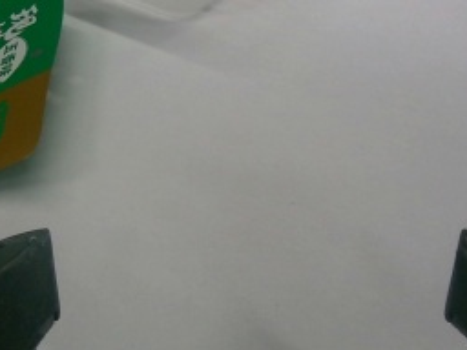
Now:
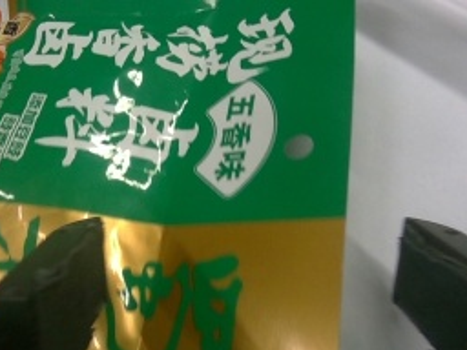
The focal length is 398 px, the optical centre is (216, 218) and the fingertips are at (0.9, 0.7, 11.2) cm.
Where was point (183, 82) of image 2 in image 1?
out of view
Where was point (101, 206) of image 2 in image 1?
out of view
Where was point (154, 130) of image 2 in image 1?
out of view
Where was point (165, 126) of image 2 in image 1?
out of view
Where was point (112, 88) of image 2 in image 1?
out of view
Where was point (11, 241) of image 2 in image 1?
out of view
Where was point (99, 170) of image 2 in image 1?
out of view
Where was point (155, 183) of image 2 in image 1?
out of view
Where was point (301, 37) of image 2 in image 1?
[40, 14]
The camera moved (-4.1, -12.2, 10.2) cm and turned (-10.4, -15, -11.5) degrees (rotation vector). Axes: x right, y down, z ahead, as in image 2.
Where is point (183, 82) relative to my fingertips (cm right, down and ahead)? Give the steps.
In image 1: out of view, so can't triangulate
Depth by eye: about 13.7 cm
Right of the camera = (x - centre x) * depth / focal length = (183 - 216) * 13.7 / 398 = -1.1 cm
Down from the camera = (y - centre y) * depth / focal length = (82 - 218) * 13.7 / 398 = -4.7 cm
From the fingertips = (right, down, depth) - fingertips = (-1.1, -4.7, 13.7) - (0.9, 0.7, 11.2) = (-2.0, -5.4, 2.5) cm
If I closed now, would that point be between the fingertips? no
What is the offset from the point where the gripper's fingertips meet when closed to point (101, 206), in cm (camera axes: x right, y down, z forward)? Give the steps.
In image 1: out of view, so can't triangulate
Depth by eye: about 12.1 cm
Right of the camera = (x - centre x) * depth / focal length = (101 - 216) * 12.1 / 398 = -3.5 cm
Down from the camera = (y - centre y) * depth / focal length = (206 - 218) * 12.1 / 398 = -0.4 cm
From the fingertips = (right, down, depth) - fingertips = (-3.5, -0.4, 12.1) - (0.9, 0.7, 11.2) = (-4.4, -1.1, 0.9) cm
If I closed now, would that point be between the fingertips? maybe
